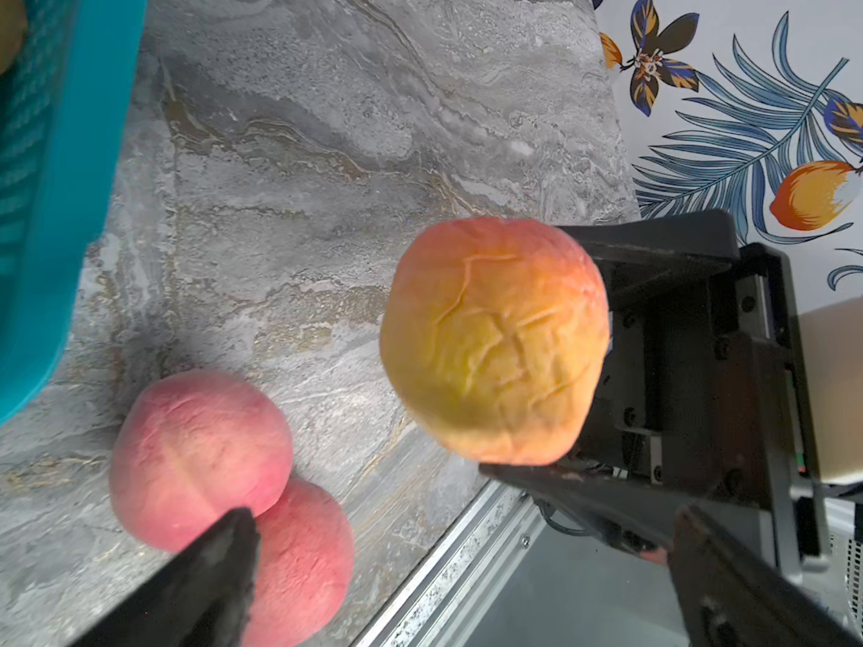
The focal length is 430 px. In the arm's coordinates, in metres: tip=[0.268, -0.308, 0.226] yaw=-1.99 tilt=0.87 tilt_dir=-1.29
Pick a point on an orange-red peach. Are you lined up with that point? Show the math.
Orange-red peach: at (204, 441)
Going straight down, the gripper lands at: (257, 414)
Offset right in the image ≈ -0.023 m
Offset up in the image ≈ -0.008 m
Image right, in the arm's axes = (cos(yaw), sin(yaw)) = (cos(-1.99), sin(-1.99)) = (-0.407, -0.913)
Image up, in the arm's axes = (-sin(yaw), cos(yaw)) = (0.913, -0.407)
Move = offset right × image right + offset up × image up = -0.023 × (-0.407, -0.913) + (-0.008) × (0.913, -0.407) = (0.002, 0.024) m
Goal = tip + move = (0.268, -0.308) + (0.002, 0.024) = (0.270, -0.284) m
Length of the move = √(0.002² + 0.024²) = 0.024 m
Lined up (within 0.02 m)? 0.024 ≥ 0.02, so no
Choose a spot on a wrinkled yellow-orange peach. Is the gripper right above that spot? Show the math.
Wrinkled yellow-orange peach: at (497, 329)
Going straight down, the gripper lands at: (257, 414)
Offset right in the image ≈ 0.014 m
Offset up in the image ≈ 0.041 m
Image right, in the arm's axes = (cos(yaw), sin(yaw)) = (cos(-1.99), sin(-1.99)) = (-0.407, -0.913)
Image up, in the arm's axes = (-sin(yaw), cos(yaw)) = (0.913, -0.407)
Move = offset right × image right + offset up × image up = 0.014 × (-0.407, -0.913) + 0.041 × (0.913, -0.407) = (0.032, -0.029) m
Goal = tip + move = (0.268, -0.308) + (0.032, -0.029) = (0.300, -0.337) m
Length of the move = √(0.032² + (-0.029)²) = 0.043 m
Lined up (within 0.02 m)? 0.043 ≥ 0.02, so no
